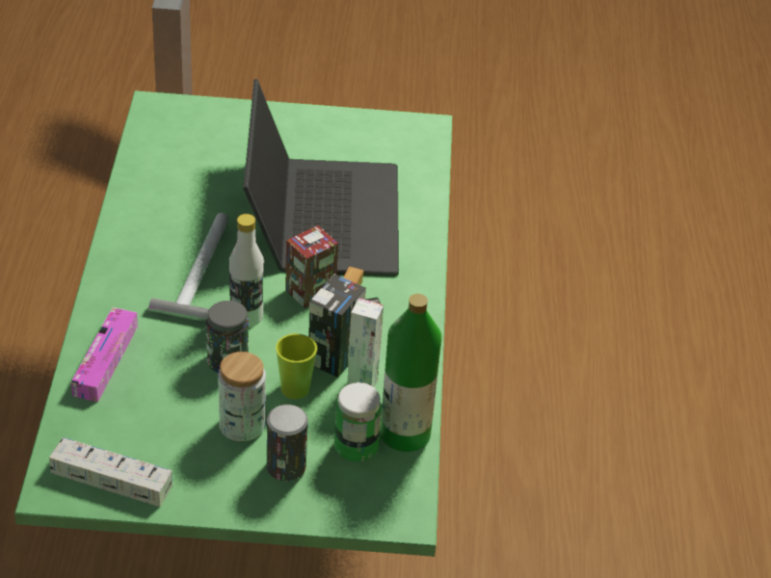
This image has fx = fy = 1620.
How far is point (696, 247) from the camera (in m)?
4.41
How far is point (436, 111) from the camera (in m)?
4.80
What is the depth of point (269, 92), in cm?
482.0
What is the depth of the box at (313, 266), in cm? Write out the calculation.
Actual size ≈ 9.3 cm
Endpoints: (285, 265), (336, 267)
Size in the image = √((336 - 285)² + (267 - 265)²) = 51 px
Depth = focal length × actual size / size in the image = 1620 × 9.3 / 51 = 295.4 cm
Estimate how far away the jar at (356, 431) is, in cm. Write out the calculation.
Actual size ≈ 13.3 cm
Endpoints: (355, 461), (360, 384)
Size in the image = √((360 - 355)² + (461 - 384)²) = 77 px
Depth = focal length × actual size / size in the image = 1620 × 13.3 / 77 = 279.8 cm
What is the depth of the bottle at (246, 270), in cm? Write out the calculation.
Actual size ≈ 5.7 cm
Endpoints: (229, 270), (262, 270)
Size in the image = 262 - 229 = 33 px
Depth = focal length × actual size / size in the image = 1620 × 5.7 / 33 = 279.8 cm
